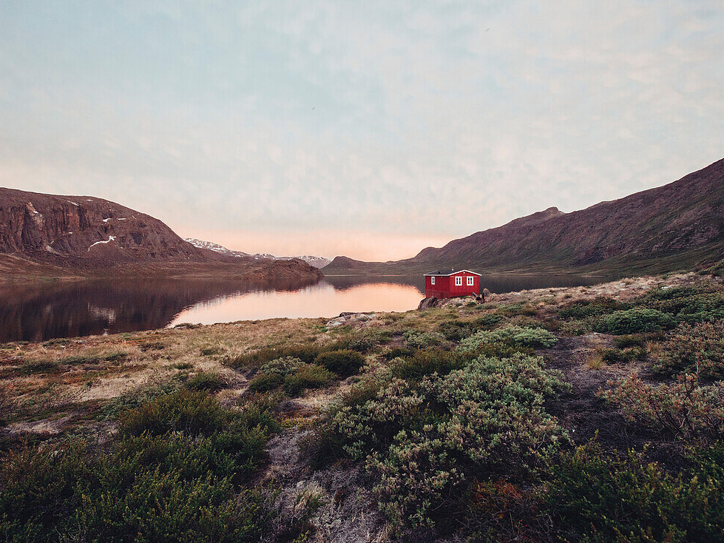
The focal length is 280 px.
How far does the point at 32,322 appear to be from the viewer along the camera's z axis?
3483 cm

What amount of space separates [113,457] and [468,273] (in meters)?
40.5

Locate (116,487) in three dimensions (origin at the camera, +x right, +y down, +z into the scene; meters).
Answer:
(-2.80, 2.47, 3.03)

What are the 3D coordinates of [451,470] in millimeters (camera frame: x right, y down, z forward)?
(1013, 2320, 3359)

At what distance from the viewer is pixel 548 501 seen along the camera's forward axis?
9.47 ft

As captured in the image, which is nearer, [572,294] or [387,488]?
[387,488]

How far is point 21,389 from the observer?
8.70 meters

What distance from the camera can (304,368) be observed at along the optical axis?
8892mm

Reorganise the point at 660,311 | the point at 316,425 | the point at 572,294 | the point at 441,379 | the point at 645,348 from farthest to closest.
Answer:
the point at 572,294 → the point at 660,311 → the point at 645,348 → the point at 441,379 → the point at 316,425

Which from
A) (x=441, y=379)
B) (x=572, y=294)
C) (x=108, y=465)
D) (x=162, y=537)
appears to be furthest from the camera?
(x=572, y=294)

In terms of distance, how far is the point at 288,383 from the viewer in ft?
26.0

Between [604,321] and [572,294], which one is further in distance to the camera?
[572,294]

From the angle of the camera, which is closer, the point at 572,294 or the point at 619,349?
the point at 619,349

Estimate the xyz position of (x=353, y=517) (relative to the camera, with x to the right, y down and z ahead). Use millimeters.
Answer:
(-127, 2934, 3354)

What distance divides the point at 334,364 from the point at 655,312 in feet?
34.2

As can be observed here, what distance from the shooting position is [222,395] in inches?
296

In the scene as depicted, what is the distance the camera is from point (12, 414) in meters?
6.02

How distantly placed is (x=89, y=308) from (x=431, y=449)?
222ft

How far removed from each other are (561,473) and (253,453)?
159 inches

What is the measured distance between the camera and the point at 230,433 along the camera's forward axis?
15.1ft

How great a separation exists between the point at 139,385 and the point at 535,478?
33.4ft

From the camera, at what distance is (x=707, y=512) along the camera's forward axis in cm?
237

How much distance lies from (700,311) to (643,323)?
4.94 feet
